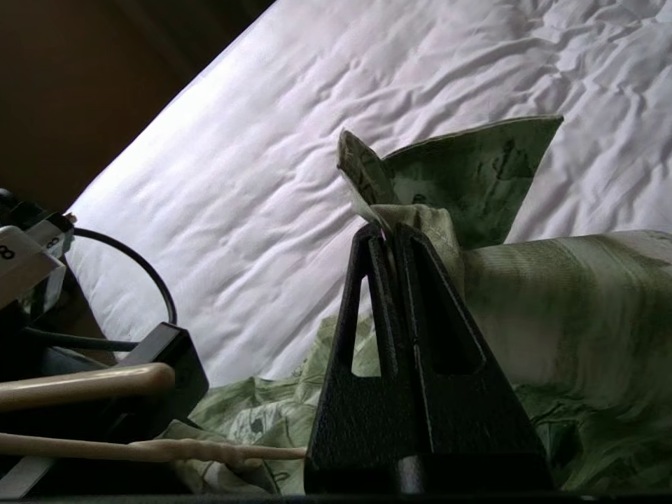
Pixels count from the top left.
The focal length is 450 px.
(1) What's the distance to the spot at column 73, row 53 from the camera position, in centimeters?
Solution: Roughly 129.3 cm
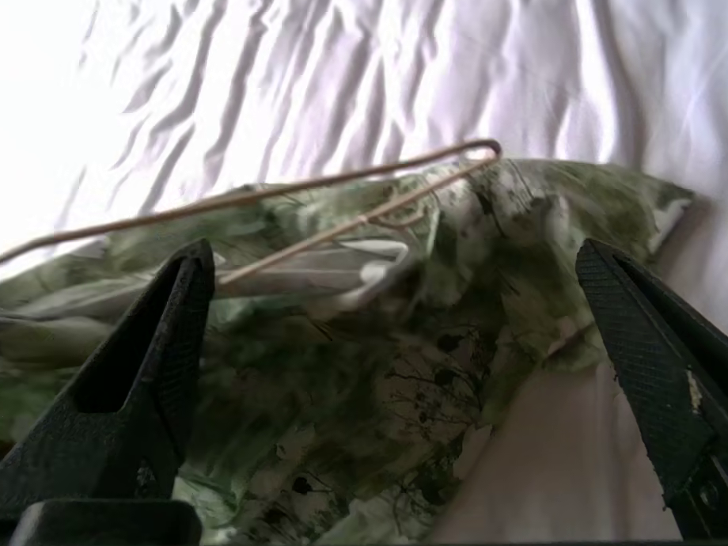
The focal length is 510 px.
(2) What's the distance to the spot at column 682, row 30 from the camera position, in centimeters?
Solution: Roughly 38.1 cm
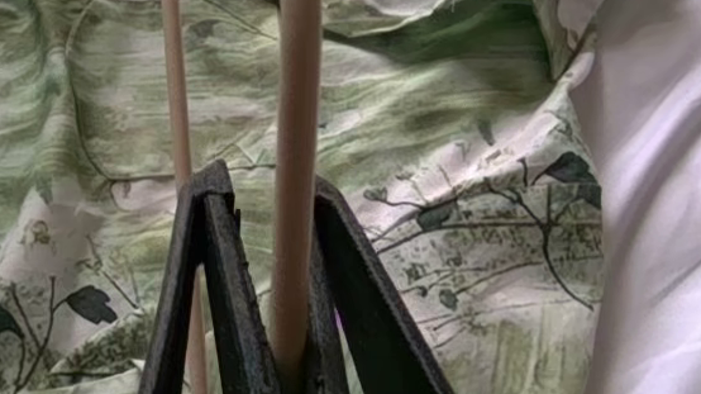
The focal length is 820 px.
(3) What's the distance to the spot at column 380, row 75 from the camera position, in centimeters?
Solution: Roughly 40.1 cm
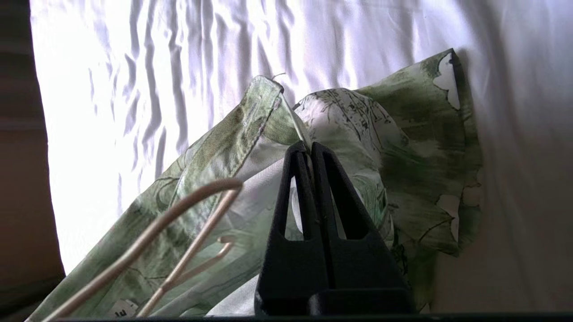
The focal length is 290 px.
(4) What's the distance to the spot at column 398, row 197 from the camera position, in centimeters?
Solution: Roughly 24.2 cm
